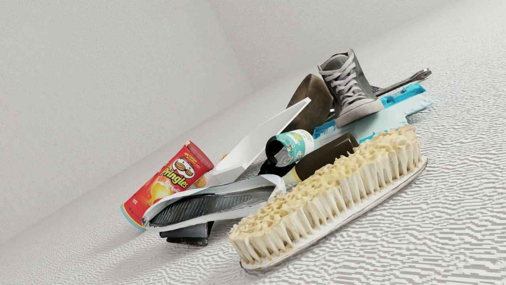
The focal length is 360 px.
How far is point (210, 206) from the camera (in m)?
0.579
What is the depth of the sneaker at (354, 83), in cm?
69.9
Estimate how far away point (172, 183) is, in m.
0.786
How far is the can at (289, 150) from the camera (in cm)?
64.1
